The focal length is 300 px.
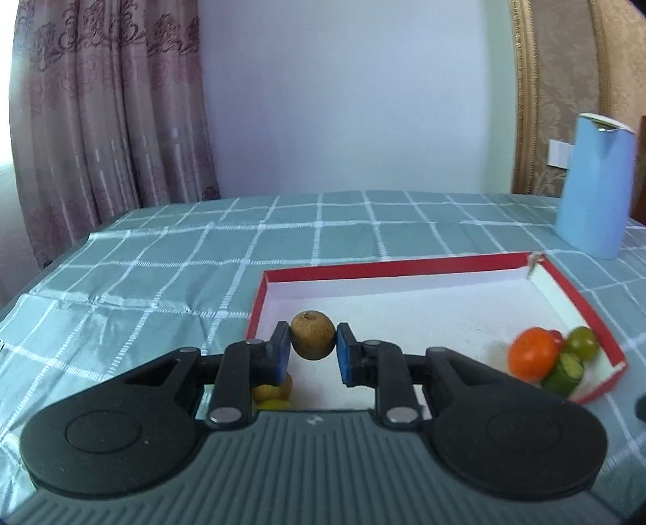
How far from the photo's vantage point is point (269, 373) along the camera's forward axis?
9.5 centimetres

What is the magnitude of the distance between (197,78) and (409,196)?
103.4cm

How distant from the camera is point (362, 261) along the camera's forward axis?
36.4 centimetres

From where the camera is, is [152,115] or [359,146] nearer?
[152,115]

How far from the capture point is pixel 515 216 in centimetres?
47.1

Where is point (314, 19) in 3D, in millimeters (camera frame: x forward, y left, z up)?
(841, 4, 852)

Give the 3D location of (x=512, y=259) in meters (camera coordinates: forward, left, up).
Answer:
(0.288, -0.224, -0.004)

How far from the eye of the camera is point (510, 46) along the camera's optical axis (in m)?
0.648

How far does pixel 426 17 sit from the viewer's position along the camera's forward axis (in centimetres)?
73.1

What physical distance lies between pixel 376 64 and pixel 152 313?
3.298ft

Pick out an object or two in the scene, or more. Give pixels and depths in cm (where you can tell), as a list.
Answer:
- small brown round fruit [313,334]: 12.9 cm
- tall light-blue kettle [594,186]
- orange fruit [532,359]: 16.7 cm
- green tomato [583,343]
- red tray [396,267]: 29.1 cm

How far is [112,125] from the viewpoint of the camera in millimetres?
693

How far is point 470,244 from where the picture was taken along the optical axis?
1.260 feet

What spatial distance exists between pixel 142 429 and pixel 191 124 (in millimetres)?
1307

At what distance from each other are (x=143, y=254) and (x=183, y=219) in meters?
0.145

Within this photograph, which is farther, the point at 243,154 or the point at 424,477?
the point at 243,154

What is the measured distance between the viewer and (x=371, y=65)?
879 mm

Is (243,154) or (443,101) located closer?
(443,101)
